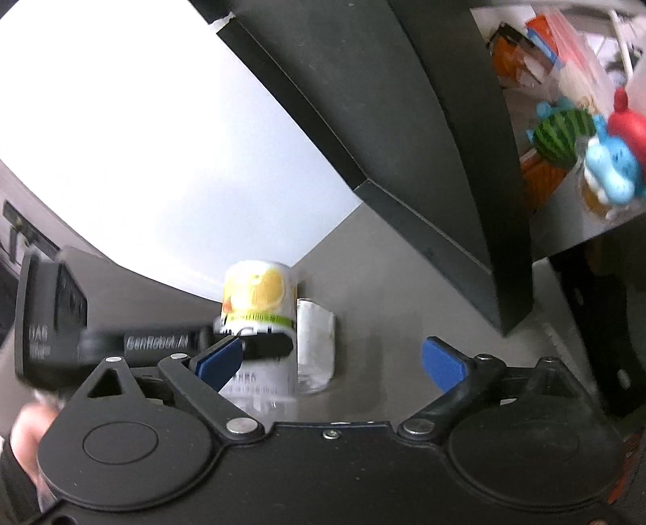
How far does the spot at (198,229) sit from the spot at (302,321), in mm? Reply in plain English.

About 296 mm apart.

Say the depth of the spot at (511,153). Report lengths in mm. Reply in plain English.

It's 115 mm away.

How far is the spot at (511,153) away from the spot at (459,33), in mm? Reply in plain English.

My estimate is 62 mm.

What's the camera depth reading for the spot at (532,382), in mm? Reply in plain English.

It's roughly 71 mm from the lens.

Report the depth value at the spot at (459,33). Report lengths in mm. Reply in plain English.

Roughly 78 mm.

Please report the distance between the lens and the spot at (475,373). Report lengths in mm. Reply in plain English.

That's 81 mm.

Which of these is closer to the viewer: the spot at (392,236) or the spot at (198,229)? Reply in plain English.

Should be the spot at (392,236).

